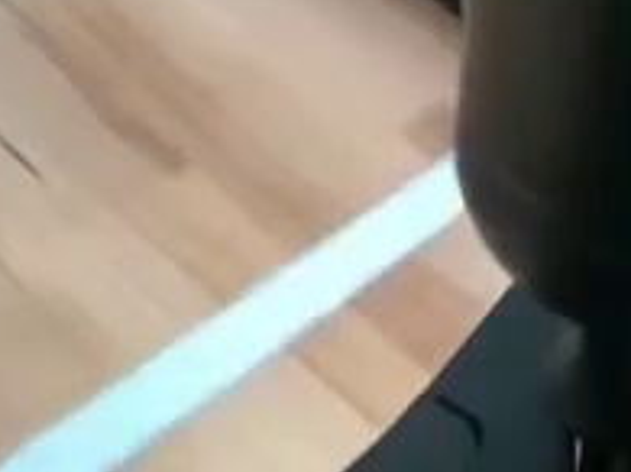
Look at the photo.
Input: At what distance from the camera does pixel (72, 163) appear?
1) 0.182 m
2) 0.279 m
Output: 2
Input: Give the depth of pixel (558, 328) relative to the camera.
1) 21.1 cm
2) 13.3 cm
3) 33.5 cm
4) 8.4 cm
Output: 4
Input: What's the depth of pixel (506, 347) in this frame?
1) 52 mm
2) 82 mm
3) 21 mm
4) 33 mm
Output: 2
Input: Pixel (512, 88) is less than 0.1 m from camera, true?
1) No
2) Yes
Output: 2
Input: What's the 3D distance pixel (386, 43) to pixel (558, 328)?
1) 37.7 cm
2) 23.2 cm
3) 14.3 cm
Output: 2
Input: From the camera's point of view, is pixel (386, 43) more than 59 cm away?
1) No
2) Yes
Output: 1
